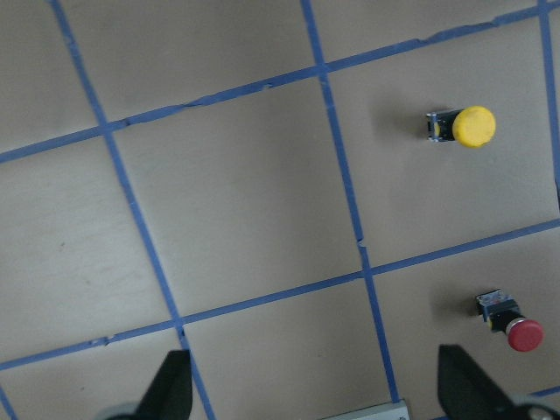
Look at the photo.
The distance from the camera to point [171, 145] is 43.6 cm.
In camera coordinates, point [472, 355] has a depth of 52.3 cm.
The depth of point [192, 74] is 41.8 cm.
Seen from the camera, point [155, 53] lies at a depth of 41.1 cm.
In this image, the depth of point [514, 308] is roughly 46.5 cm.
